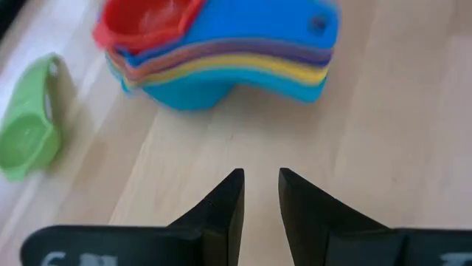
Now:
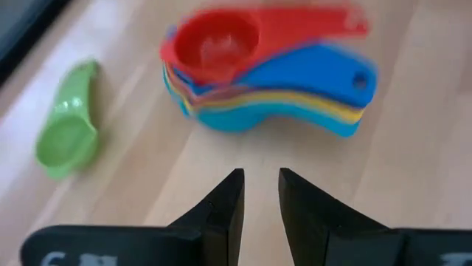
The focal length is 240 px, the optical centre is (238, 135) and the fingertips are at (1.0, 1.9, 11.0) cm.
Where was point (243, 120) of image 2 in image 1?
[202, 95]
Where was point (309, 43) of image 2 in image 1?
out of view
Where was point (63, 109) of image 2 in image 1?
[19, 109]
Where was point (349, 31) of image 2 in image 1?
out of view
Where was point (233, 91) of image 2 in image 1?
[175, 57]
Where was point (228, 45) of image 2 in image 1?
[170, 11]
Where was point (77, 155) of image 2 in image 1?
[35, 154]
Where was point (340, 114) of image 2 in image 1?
[301, 73]
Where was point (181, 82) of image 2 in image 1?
[119, 57]
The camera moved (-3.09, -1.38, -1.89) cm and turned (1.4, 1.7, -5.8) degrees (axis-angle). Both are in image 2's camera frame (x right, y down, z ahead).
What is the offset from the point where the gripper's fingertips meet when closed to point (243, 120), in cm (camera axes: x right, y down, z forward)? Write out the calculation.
In image 1: (202, 95)
Lens distortion: small
Without the rotation = (202, 95) rotated by (-1.4, -1.7, 5.8) degrees = (199, 97)
Shift in x = 199 - 243 = -44 px
Pixels from centre = 199 - 238 = -39 px
Depth = (focal length * move right - pixels from centre * move ahead) / shift = (240 * (-3.09) - (-39) * (-1.89)) / (-44) = (-741.6 - 73.71) / (-44) = -815.31 / (-44) = 18.5 cm
Right of the camera = (x - centre x) * depth / focal length = (243 - 238) * 18.5 / 240 = 0.4 cm
Down from the camera = (y - centre y) * depth / focal length = (120 - 135) * 18.5 / 240 = -1.2 cm
Offset = (right, down, depth) - fingertips = (0.4, -1.2, 18.5) - (1.0, 1.9, 11.0) = (-0.6, -3.1, 7.5) cm
Between the fingers? no
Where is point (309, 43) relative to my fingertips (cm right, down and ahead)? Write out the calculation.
In image 1: out of view, so can't triangulate
Estimated depth ≈ 16.0 cm
Right of the camera = (x - centre x) * depth / focal length = (309 - 238) * 16.0 / 240 = 4.7 cm
Down from the camera = (y - centre y) * depth / focal length = (43 - 135) * 16.0 / 240 = -6.1 cm
Offset = (right, down, depth) - fingertips = (4.7, -6.1, 16.0) - (1.0, 1.9, 11.0) = (3.7, -8.0, 5.0) cm
Between the fingers? no
